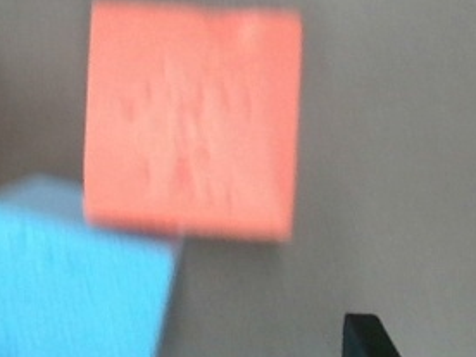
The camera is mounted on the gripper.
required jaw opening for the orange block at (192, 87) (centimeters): 6.1
